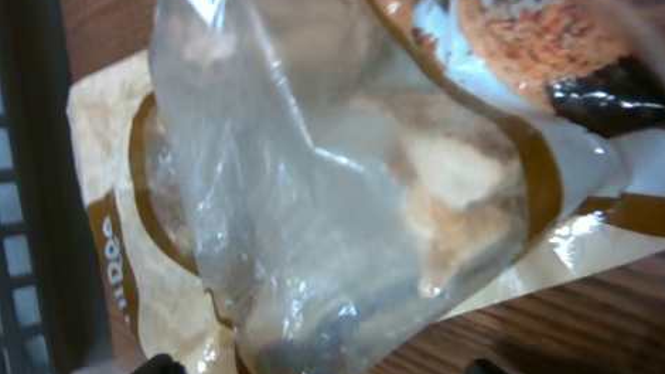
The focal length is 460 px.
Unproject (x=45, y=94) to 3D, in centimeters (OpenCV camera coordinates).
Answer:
(-20.6, -6.6, 33.2)

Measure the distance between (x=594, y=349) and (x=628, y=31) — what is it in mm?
59

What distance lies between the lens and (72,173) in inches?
13.47

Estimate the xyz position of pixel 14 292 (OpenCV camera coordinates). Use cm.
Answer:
(-21.8, 7.3, 31.0)

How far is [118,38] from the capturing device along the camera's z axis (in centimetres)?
25.8

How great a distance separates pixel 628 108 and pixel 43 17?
1.264ft

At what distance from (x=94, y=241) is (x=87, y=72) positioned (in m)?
0.125

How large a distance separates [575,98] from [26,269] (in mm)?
353

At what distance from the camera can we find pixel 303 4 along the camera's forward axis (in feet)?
0.341

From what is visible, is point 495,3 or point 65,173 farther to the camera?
point 65,173

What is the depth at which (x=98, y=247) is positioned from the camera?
344mm

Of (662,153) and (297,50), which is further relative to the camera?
(297,50)

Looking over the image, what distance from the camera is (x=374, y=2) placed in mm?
107

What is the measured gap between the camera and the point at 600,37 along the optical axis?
3.28 inches

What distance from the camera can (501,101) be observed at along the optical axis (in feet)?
0.306

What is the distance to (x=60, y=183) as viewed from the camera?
33.5cm

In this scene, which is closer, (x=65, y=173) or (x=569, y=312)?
(x=569, y=312)
